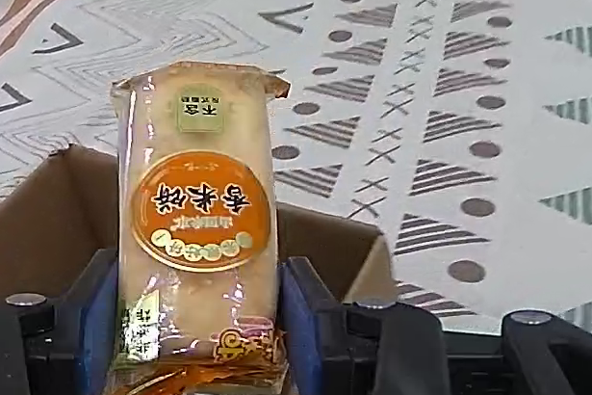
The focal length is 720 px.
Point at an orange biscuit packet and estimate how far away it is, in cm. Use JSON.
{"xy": [195, 163], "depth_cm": 14.7}
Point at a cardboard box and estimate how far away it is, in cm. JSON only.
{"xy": [40, 237], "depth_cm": 30.5}
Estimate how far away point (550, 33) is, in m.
0.469
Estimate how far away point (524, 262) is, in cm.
31.7
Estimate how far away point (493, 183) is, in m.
0.366
